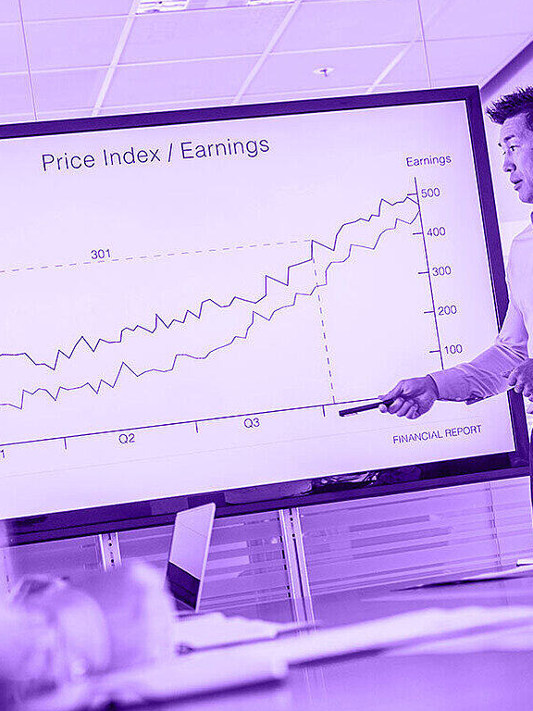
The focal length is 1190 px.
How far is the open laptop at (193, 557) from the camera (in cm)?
248.0
